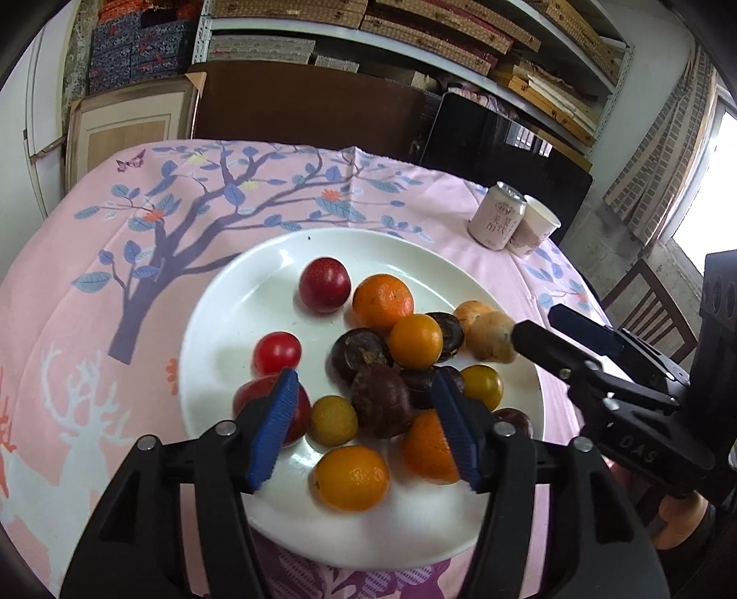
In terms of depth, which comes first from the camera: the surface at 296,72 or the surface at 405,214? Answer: the surface at 405,214
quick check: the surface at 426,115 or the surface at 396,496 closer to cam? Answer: the surface at 396,496
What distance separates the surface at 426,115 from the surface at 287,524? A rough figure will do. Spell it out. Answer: one hundred seventeen centimetres
